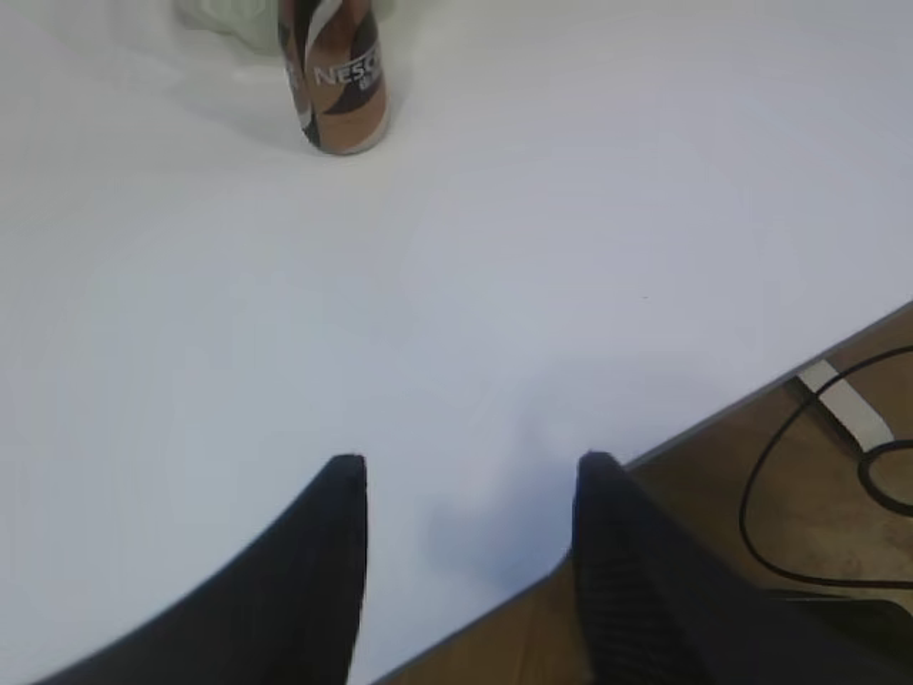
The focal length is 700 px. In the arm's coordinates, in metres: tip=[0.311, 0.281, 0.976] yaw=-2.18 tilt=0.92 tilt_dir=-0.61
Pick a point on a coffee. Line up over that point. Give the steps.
Coffee: pixel (337, 79)
Spot straight below the gripper: (458, 657)
Offset right in the picture ≈ -0.073 m
Offset up in the picture ≈ 0.295 m
Picture right, in the arm's axes = (cos(yaw), sin(yaw)) = (cos(-2.18), sin(-2.18)) = (-0.572, -0.820)
Picture up, in the arm's axes = (-sin(yaw), cos(yaw)) = (0.820, -0.572)
Move = offset right × picture right + offset up × picture up = -0.073 × (-0.572, -0.820) + 0.295 × (0.820, -0.572) = (0.284, -0.109) m
New position = tip + move = (0.311, 0.281) + (0.284, -0.109) = (0.595, 0.172) m
Distance to move = √(0.284² + (-0.109)²) = 0.304 m
Lined up before moving (within 0.02 m)? 0.304 ≥ 0.02, so no
